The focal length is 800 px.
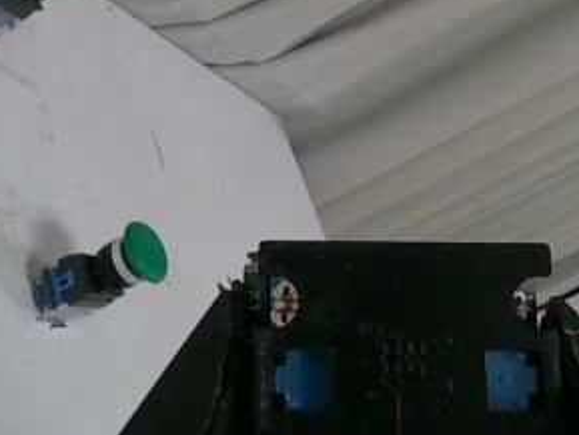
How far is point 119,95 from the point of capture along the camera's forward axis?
68.1 cm

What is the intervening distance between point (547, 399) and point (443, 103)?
1.02 metres

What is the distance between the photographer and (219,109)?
90.2 centimetres

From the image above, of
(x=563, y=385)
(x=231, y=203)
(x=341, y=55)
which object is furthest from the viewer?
(x=341, y=55)

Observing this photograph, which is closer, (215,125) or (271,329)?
(271,329)

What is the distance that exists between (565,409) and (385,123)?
3.364 feet

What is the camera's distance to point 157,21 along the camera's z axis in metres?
0.78

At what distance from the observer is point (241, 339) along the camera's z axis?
0.09 meters

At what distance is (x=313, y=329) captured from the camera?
0.282 ft

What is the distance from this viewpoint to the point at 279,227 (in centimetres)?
91.5

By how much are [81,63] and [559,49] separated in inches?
26.09

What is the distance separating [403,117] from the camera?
3.565 feet

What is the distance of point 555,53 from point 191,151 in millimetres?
540

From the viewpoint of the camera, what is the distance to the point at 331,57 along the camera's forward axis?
917 mm

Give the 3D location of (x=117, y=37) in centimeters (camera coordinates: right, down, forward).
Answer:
(-15.9, -16.7, 73.0)

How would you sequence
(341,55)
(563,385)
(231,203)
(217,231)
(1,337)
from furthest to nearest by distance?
(341,55) > (231,203) > (217,231) > (1,337) > (563,385)

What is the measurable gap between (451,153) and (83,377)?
81.6 centimetres

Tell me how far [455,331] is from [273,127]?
989 millimetres

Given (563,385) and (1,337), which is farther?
(1,337)

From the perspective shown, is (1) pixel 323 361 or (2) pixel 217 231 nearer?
(1) pixel 323 361

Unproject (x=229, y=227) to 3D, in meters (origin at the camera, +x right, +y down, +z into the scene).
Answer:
(-0.058, 0.008, 0.780)

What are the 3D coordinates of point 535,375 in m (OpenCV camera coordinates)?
(0.027, 0.017, 0.087)

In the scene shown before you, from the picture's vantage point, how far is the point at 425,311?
8.6 centimetres
